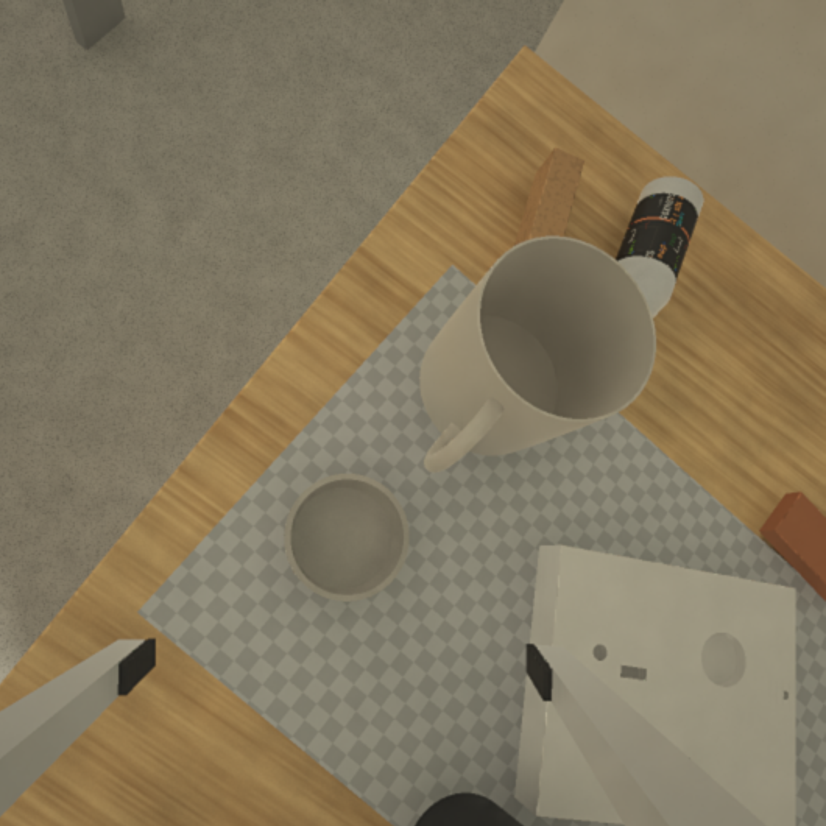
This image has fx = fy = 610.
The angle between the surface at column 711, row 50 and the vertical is 0 deg.
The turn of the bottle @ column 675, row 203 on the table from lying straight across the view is 66 deg.
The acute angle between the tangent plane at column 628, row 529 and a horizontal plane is 0 deg.
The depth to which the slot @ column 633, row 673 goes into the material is 0.9cm.
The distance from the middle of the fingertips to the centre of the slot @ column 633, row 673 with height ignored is 20.7cm.
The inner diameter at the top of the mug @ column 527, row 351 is 9.5cm.
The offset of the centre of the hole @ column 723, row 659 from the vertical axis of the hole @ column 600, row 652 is 8.4cm.
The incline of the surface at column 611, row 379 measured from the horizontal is 90 deg.
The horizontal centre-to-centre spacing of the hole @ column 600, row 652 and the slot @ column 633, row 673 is 2.4cm.
